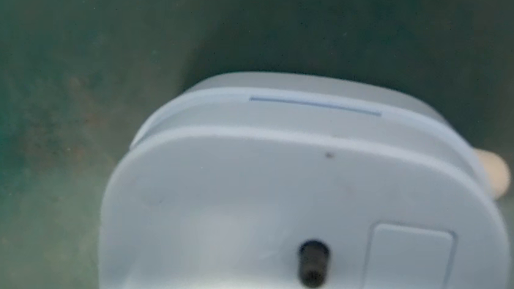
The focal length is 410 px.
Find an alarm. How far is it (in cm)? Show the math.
Location: (264, 244)
Endpoints: (98, 271), (510, 271)
Span in the image = 510 - 98 = 412 px
Physical span ≈ 8.9 cm
Distance = focal length · physical span / span in the image = 410 · 8.9 / 412 = 8.9 cm
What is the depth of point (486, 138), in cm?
11.8
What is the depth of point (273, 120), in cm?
8.6
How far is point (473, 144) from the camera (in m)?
0.119
